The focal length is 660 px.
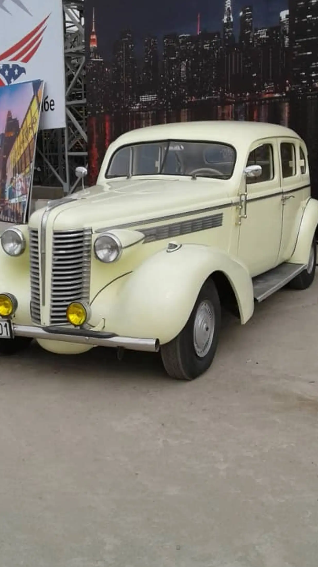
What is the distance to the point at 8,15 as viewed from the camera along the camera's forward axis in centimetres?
1523

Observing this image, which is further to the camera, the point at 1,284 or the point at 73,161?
the point at 73,161

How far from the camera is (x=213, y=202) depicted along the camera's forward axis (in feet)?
15.8

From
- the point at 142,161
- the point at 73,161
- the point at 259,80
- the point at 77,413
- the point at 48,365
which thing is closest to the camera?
the point at 77,413

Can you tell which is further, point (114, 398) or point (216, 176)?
point (216, 176)

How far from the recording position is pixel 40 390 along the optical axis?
409 centimetres

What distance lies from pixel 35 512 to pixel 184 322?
149 cm

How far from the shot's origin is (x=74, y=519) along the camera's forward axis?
2.68 metres

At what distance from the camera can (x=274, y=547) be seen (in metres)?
2.47

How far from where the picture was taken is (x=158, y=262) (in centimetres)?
401

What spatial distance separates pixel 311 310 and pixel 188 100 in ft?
25.7

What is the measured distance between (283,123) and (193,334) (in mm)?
8234

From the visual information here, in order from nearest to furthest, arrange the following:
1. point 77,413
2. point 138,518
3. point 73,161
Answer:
point 138,518 → point 77,413 → point 73,161

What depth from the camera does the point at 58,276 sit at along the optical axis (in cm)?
406

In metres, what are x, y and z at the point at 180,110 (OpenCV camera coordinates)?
(0.41, -3.38, 12.94)

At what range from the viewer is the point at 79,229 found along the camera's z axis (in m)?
4.06

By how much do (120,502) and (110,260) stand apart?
161cm

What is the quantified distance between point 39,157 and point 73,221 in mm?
13594

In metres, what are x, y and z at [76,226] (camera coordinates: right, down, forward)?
(-0.51, -0.35, 4.05)

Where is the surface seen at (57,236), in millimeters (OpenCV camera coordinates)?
(-623, -286, 4051)

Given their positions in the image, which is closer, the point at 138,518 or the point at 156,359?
the point at 138,518

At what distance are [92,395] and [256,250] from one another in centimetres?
215

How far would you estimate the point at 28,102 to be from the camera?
13985mm
